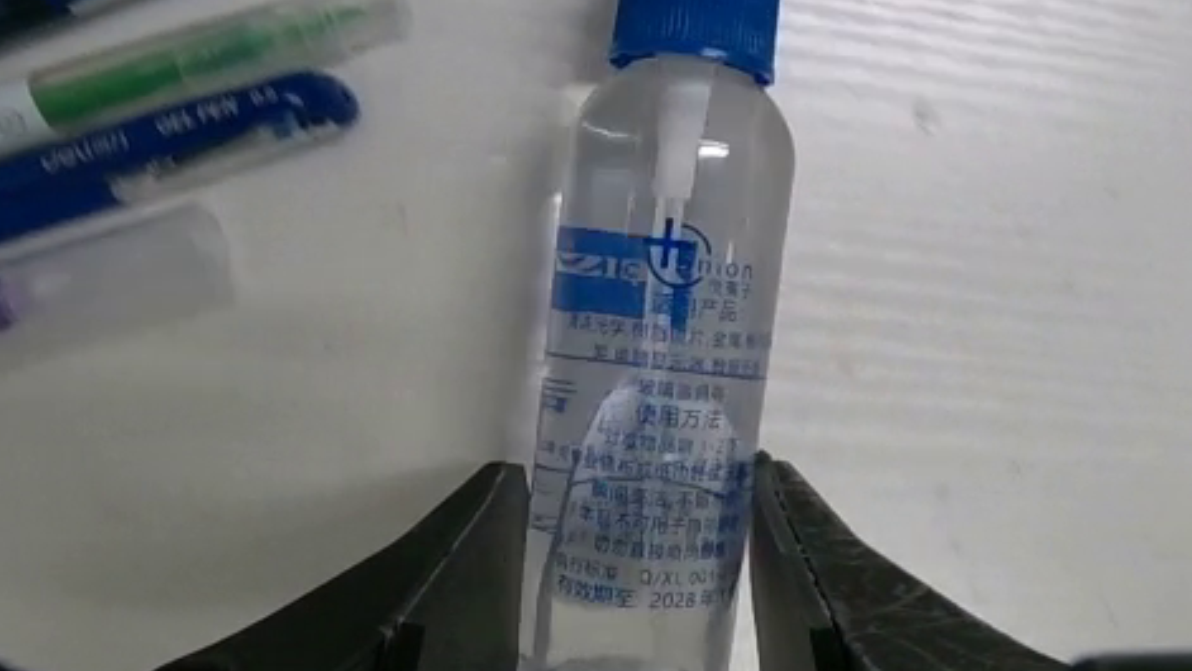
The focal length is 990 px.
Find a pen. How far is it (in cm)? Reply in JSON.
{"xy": [1, 201], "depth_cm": 13.7}
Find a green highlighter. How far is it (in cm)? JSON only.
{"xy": [317, 29], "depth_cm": 14.5}
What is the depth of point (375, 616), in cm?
8.7
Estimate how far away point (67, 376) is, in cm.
14.9
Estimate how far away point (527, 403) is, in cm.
16.3
